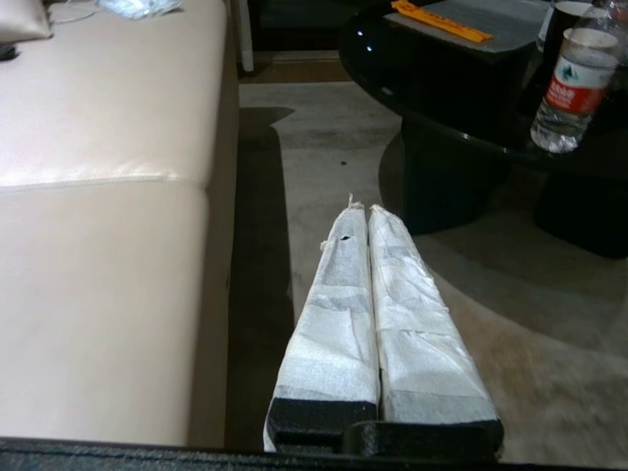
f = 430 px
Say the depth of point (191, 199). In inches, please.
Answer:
approximately 20.3 inches
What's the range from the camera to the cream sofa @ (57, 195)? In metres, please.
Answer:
approximately 0.506 metres
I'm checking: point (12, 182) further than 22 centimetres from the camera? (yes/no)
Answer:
yes
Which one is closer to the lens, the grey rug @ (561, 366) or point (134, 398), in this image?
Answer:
point (134, 398)
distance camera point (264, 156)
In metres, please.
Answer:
approximately 1.351 metres
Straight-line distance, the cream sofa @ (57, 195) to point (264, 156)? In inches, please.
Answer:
approximately 34.7 inches
